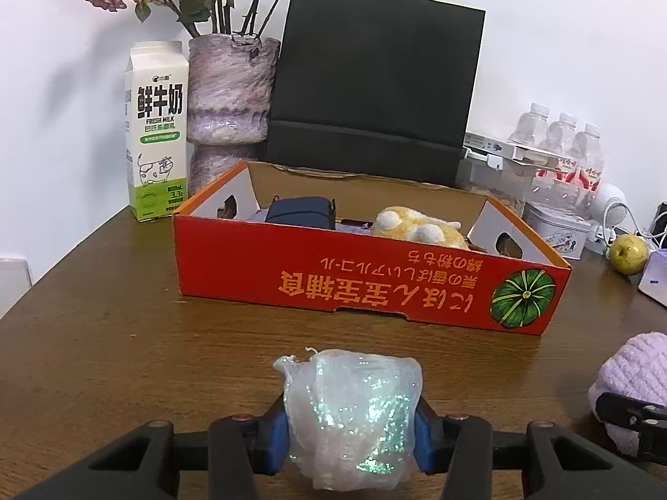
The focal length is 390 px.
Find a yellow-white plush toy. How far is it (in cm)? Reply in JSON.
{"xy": [406, 223], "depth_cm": 34.9}
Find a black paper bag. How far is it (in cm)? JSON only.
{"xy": [374, 72], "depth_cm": 41.8}
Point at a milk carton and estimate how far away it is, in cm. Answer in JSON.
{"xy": [157, 68], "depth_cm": 34.6}
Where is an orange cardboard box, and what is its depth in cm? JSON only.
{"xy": [229, 256], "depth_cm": 27.8}
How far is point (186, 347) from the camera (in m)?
0.249
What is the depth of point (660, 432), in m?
0.147
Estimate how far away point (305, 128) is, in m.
0.450
